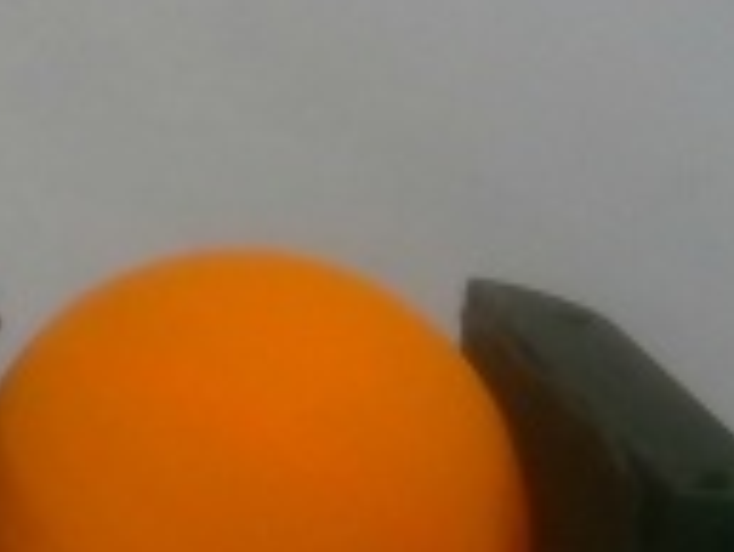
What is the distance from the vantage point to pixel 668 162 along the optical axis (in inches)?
7.58

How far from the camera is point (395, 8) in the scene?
8.02 inches

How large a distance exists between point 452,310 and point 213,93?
0.05 m

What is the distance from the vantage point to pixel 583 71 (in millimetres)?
201

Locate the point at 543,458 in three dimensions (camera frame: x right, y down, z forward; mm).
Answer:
(11, 12, 85)

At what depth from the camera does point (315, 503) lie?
7.2cm

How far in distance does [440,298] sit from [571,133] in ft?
0.12

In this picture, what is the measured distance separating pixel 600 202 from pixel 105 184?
71 millimetres

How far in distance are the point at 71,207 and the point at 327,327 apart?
104mm

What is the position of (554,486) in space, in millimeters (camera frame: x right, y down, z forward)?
(12, 14, 84)

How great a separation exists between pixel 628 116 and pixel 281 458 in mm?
136

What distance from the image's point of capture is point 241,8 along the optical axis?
200mm

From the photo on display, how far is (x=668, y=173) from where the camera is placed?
0.19 meters

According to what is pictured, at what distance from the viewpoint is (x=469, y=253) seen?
0.18 meters

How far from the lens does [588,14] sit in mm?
208

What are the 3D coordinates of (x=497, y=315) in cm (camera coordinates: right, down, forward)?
(0.9, 0.3, 9.7)

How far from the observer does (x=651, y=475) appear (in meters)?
0.07
